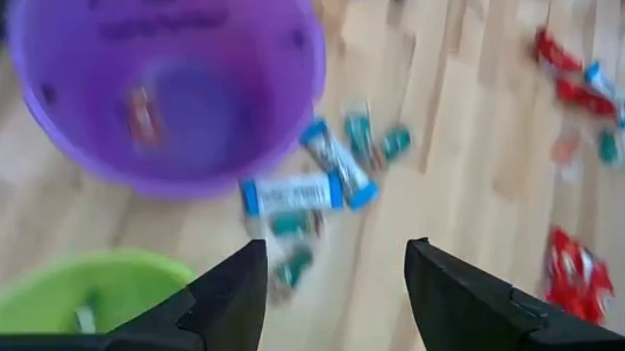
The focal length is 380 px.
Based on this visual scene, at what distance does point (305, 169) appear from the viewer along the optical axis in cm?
36.9

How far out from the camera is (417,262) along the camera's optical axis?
9.5cm

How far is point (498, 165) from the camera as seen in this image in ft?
1.46

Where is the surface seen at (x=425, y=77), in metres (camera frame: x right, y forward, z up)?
(0.129, 0.437, 0.112)

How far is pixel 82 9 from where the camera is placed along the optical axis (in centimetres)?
24.8

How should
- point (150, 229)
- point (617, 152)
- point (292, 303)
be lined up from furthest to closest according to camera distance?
point (617, 152) > point (292, 303) > point (150, 229)

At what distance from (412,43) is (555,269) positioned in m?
0.30

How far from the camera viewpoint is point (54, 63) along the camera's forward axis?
0.741 ft

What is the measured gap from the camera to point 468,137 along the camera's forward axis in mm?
440

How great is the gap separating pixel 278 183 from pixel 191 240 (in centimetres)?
9.2

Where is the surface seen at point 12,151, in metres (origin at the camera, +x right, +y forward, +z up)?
(-0.240, 0.293, 0.019)

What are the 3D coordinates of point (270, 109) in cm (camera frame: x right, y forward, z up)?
(-3.8, 33.6, 5.8)

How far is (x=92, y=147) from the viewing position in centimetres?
22.9

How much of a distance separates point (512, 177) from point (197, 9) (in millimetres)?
385

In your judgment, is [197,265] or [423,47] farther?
[423,47]

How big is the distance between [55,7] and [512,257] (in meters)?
0.47

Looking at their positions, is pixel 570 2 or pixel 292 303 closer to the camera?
pixel 292 303

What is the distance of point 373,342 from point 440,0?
40.1 centimetres

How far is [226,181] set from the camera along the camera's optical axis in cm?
21.1

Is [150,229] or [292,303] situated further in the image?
[292,303]

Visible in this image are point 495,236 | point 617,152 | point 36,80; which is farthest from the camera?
point 617,152

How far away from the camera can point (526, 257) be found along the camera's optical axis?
0.43 metres

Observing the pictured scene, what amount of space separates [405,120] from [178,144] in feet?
0.78
